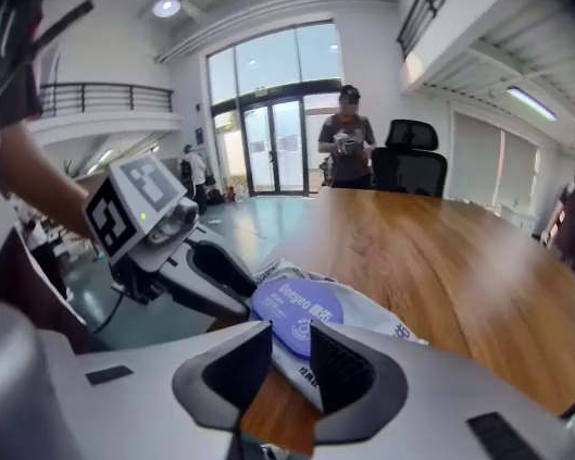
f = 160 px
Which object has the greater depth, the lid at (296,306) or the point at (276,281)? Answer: The point at (276,281).
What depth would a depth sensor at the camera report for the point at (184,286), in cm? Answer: About 12.3 cm.
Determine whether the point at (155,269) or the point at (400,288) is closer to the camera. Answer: The point at (155,269).
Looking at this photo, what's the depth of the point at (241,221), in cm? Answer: About 300.7 cm.
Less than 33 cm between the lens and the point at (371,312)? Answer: Yes.
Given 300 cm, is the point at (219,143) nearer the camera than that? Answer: No.
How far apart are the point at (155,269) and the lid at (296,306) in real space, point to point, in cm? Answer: About 13.7 cm.
